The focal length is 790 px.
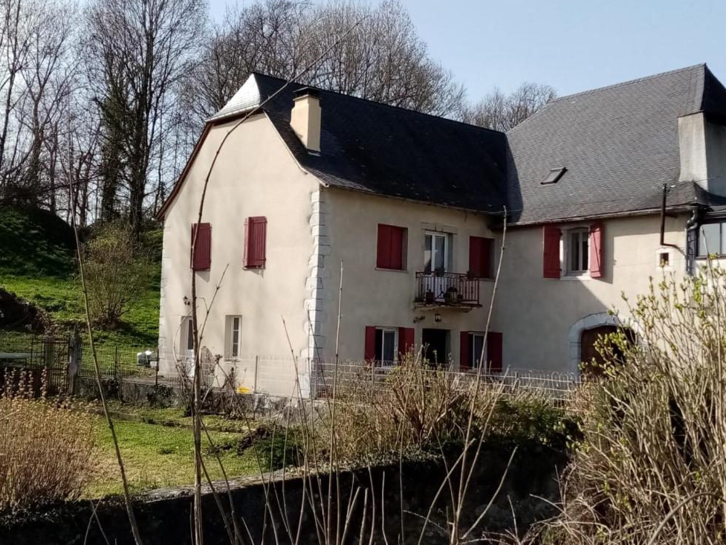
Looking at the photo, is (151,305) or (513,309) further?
(151,305)

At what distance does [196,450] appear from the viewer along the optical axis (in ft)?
6.01

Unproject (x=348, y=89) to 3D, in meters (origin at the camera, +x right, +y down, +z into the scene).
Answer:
(-0.63, -8.21, 35.53)

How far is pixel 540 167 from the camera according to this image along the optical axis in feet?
68.7

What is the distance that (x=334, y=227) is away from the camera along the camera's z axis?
16861mm

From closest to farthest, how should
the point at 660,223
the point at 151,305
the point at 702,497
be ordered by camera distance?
the point at 702,497 < the point at 660,223 < the point at 151,305

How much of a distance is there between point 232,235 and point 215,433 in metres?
7.08

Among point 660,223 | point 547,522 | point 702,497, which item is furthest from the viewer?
point 660,223

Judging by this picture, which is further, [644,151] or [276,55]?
[276,55]

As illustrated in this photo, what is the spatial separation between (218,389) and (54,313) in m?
10.3

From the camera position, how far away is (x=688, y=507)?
432 centimetres

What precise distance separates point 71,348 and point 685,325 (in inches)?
561

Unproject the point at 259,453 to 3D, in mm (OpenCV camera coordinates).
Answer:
(-1265, 2212, 9677)

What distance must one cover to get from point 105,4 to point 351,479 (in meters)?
31.4

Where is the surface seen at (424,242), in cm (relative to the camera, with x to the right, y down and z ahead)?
(145, -70, 1862)

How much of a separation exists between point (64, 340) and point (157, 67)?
2027 centimetres

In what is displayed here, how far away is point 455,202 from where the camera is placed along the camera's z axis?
18.9 meters

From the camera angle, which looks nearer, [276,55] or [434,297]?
[434,297]

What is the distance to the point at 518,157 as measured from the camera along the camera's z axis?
22.3 metres

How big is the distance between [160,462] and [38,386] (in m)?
6.33

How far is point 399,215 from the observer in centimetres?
1810

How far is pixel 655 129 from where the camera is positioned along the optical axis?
761 inches

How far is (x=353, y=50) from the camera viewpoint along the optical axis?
116 ft
